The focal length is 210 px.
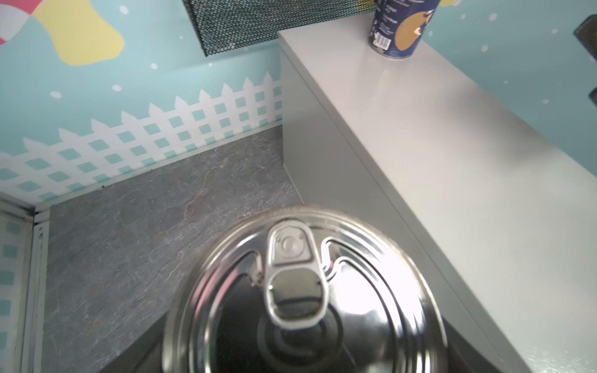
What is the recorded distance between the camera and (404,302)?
0.068 metres

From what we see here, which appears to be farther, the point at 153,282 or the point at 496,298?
the point at 153,282

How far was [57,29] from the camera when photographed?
34.9 cm

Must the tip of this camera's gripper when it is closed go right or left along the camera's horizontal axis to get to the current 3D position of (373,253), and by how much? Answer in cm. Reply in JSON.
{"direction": "right", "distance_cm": 2.5}

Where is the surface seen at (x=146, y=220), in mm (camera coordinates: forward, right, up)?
(521, -391, -95)

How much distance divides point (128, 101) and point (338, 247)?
23.85 inches

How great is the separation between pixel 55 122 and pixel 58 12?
0.707 ft

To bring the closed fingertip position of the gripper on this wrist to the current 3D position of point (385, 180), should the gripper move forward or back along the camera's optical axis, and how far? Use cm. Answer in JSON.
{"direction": "forward", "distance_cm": 11.3}

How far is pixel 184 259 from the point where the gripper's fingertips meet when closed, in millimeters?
490

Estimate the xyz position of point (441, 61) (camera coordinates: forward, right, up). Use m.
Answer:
(0.310, 0.207, 0.165)

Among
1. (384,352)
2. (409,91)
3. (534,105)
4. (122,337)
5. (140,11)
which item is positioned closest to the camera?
(384,352)

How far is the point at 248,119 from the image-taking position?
2.223 feet

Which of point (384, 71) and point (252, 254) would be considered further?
point (384, 71)

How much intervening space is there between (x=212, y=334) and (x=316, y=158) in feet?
1.009

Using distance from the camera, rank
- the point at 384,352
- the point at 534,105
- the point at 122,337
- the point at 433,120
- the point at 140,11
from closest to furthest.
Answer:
the point at 384,352 → the point at 433,120 → the point at 140,11 → the point at 122,337 → the point at 534,105

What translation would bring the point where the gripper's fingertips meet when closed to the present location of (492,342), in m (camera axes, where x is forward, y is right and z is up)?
(0.064, 0.144, -0.064)

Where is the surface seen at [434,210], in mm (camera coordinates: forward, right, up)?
(189, 119, -26)

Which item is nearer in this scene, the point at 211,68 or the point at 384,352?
the point at 384,352

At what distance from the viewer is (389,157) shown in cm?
21.5

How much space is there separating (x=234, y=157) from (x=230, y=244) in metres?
0.592

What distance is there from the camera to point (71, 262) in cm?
46.6

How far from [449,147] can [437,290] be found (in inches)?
5.41

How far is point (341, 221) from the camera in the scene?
2.93 inches

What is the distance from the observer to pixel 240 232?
0.073 meters

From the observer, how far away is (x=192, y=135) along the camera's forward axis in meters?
0.618

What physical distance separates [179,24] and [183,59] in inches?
2.63

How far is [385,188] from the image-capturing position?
0.212 m
